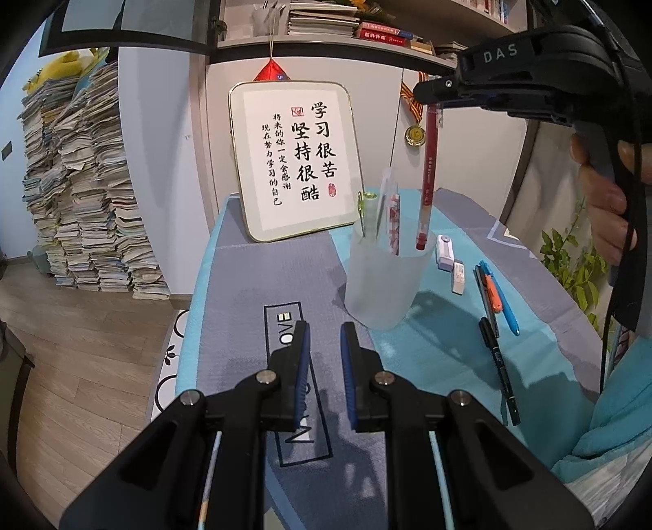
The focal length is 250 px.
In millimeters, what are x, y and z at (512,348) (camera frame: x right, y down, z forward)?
(214, 95, 219)

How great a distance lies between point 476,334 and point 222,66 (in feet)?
2.485

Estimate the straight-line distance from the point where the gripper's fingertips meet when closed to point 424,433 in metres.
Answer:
0.083

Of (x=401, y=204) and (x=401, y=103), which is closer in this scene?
(x=401, y=204)

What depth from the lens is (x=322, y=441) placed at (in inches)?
6.01

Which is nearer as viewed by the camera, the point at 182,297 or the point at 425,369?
the point at 425,369

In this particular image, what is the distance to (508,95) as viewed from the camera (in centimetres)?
11.3

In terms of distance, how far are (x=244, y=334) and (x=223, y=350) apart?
27 mm

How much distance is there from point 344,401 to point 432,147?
8.24 inches

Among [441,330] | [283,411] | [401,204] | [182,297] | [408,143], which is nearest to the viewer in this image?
[283,411]

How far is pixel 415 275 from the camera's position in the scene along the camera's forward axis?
0.200 m

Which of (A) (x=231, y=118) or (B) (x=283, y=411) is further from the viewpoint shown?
(A) (x=231, y=118)

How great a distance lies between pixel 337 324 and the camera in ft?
0.806

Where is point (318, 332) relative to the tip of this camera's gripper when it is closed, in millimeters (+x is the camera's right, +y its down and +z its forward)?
(-9, 29, 106)

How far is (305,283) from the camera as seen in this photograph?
0.288 meters

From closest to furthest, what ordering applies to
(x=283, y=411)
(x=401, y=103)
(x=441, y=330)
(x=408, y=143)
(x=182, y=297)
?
(x=283, y=411) < (x=441, y=330) < (x=401, y=103) < (x=408, y=143) < (x=182, y=297)

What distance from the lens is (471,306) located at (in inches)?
10.71

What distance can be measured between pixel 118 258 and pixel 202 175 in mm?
601

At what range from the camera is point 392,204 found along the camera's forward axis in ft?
0.749

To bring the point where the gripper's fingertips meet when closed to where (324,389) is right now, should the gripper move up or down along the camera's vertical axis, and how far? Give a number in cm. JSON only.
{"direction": "down", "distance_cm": 6.7}

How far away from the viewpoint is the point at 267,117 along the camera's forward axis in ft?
0.985

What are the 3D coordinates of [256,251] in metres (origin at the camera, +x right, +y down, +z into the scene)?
(-0.096, -0.019, 0.326)

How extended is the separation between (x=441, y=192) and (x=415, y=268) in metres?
0.474

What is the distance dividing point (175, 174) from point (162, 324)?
583 millimetres

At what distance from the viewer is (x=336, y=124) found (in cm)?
34.6

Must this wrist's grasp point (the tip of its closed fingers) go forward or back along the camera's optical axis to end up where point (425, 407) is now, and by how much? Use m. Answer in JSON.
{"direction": "back", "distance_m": 0.063}

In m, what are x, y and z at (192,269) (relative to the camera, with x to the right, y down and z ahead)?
(-0.461, 0.012, 0.763)
